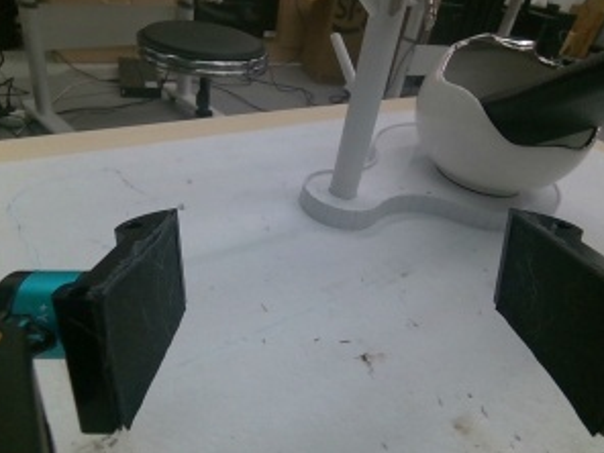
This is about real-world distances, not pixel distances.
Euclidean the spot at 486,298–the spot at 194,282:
17.5 cm.
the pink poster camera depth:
Not in frame.
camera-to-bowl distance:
30.4 cm.
